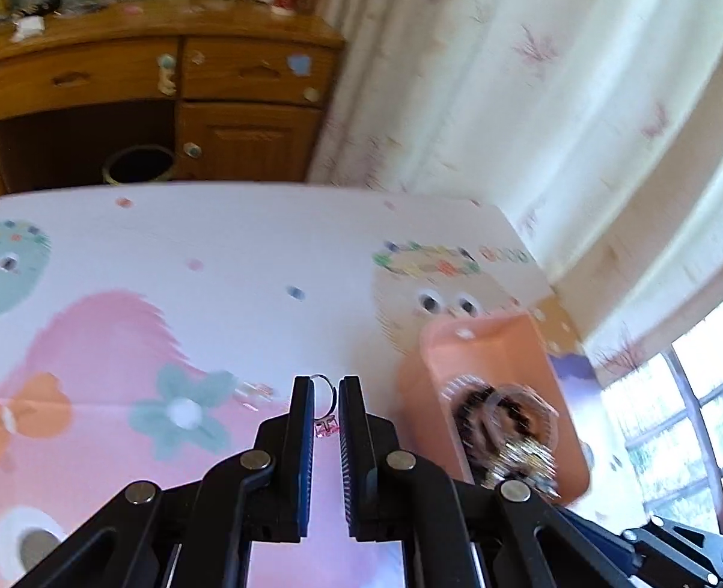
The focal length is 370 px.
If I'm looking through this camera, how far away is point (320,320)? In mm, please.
About 301 mm
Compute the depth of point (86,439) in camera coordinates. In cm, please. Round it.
About 18 cm
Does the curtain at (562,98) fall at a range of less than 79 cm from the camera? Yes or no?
Yes
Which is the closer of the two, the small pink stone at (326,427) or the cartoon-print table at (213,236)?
The small pink stone
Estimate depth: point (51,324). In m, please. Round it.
About 0.21 m
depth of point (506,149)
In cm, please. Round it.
About 45 cm
